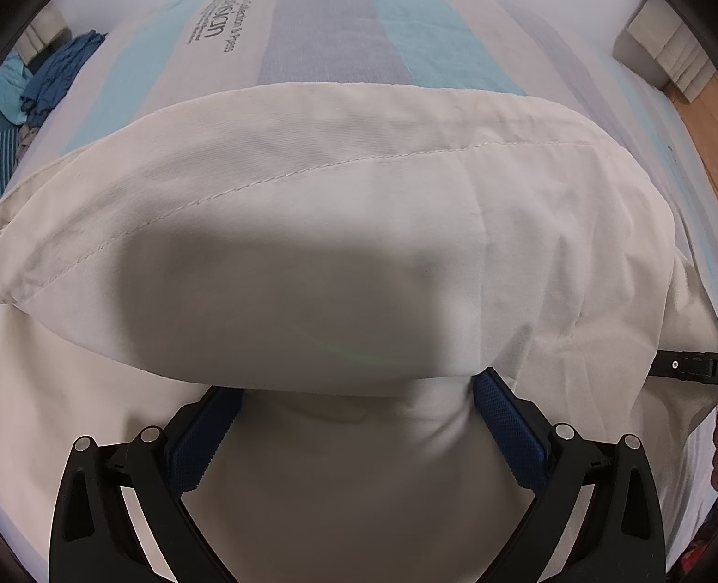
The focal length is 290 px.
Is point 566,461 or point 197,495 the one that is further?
point 197,495

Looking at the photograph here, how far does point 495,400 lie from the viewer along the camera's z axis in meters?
0.090

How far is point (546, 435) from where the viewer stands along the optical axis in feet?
0.212

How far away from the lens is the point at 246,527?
87 mm

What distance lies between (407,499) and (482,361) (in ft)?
0.222

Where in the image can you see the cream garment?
(312, 215)

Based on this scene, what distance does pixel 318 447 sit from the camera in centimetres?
10.4

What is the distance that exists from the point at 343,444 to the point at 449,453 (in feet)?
0.151

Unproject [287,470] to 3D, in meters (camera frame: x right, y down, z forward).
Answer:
(-0.030, 0.075, 0.099)

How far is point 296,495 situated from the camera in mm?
95

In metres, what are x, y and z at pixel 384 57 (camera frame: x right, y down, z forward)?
(0.024, -0.232, 0.210)

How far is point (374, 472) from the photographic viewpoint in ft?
0.330

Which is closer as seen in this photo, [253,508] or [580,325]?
[253,508]

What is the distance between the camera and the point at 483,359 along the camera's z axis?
10.5 cm

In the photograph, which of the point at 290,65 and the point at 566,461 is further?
the point at 290,65

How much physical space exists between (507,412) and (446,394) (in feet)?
0.099

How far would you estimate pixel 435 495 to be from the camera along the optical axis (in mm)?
97

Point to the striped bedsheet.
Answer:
[433,54]

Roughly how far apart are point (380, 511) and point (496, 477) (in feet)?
0.181
